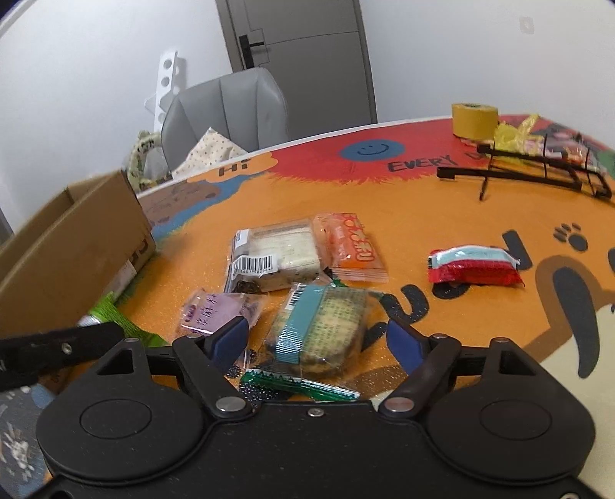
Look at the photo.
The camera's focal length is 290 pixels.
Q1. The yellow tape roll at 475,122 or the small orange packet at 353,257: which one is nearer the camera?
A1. The small orange packet

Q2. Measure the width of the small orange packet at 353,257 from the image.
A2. Approximately 3.2cm

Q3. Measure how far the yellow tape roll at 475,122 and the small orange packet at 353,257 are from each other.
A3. Approximately 33.9cm

